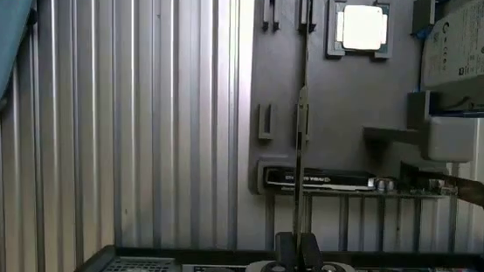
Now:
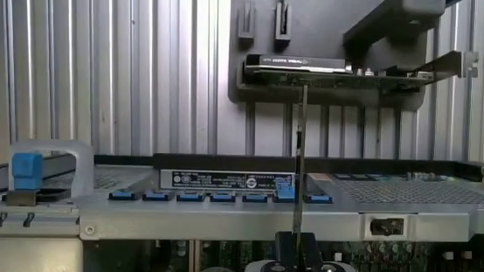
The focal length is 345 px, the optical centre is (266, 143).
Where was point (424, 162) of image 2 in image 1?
[445, 256]
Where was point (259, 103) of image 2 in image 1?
[279, 196]
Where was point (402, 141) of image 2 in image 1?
[422, 230]
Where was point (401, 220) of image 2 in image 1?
out of view
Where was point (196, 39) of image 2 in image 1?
[216, 133]
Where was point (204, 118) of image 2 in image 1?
[224, 210]
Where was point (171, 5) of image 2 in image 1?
[192, 100]
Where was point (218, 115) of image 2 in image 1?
[238, 207]
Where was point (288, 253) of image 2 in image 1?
on the gripper
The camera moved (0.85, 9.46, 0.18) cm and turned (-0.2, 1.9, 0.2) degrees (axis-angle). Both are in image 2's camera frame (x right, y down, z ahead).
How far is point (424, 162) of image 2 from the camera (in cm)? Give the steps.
In image 1: (445, 256)
Lens distortion: small
Without the rotation = (445, 256) rotated by (0.2, -1.9, -0.2) degrees = (431, 252)
Shift in y = 252 - 162 = 90 px
Pixels from centre = 252 - 143 = 109 px
Depth = (focal length * move down - pixels from centre * move ahead) / shift = (345 * 9.46 - 109 * 0.18) / 90 = (3263.7 - 19.62) / 90 = 3244.08 / 90 = 36.0 cm
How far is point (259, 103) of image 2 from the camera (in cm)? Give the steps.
In image 1: (279, 196)
Lens distortion: small
Without the rotation = (279, 196) rotated by (0.2, -1.9, -0.2) degrees = (268, 195)
Shift in y = 195 - 103 = 92 px
Pixels from centre = 195 - 143 = 52 px
Depth = (focal length * move down - pixels from centre * move ahead) / shift = (345 * 9.46 - 52 * 0.18) / 92 = (3263.7 - 9.36) / 92 = 3254.34 / 92 = 35.4 cm
